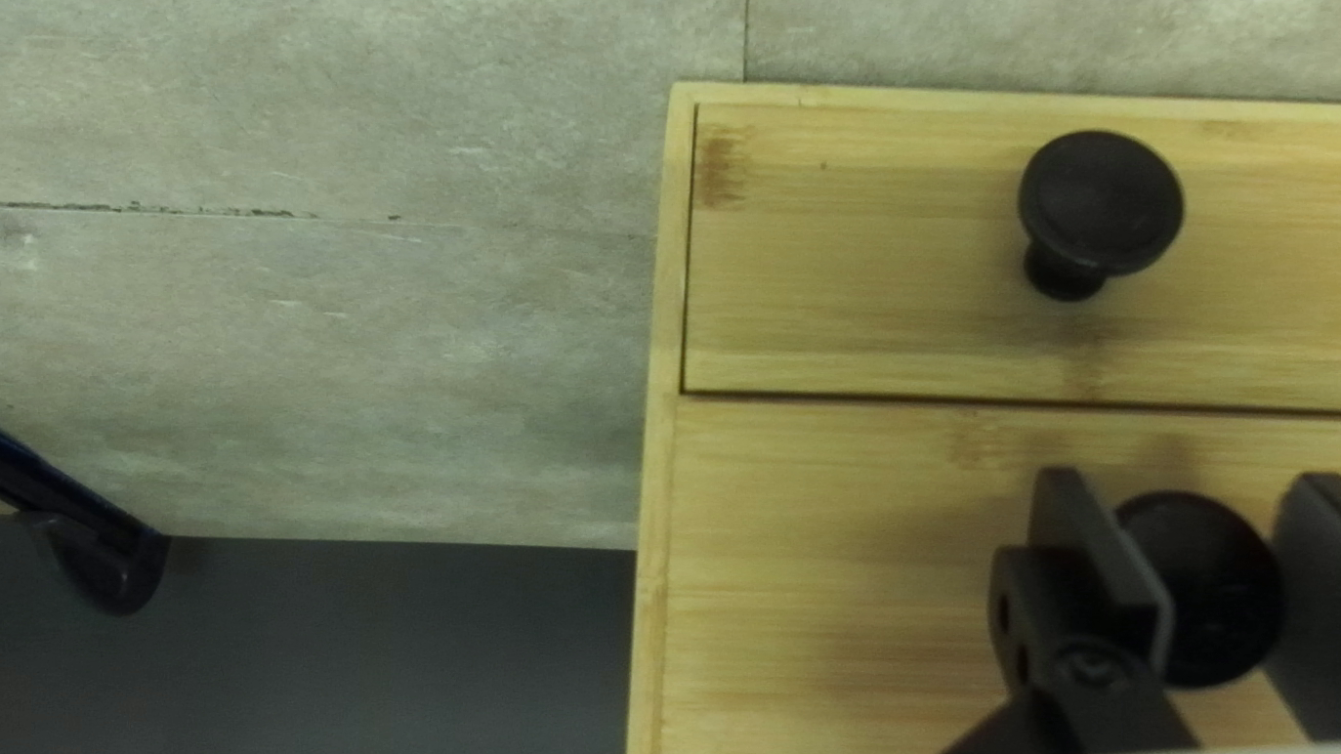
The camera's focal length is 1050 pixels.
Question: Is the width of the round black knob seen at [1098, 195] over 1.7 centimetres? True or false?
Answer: True.

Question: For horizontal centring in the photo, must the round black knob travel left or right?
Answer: Left.

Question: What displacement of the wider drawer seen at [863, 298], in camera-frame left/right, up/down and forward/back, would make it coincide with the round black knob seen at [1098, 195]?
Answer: Right 4.0 centimetres, then up 1.4 centimetres, then back 2.1 centimetres.

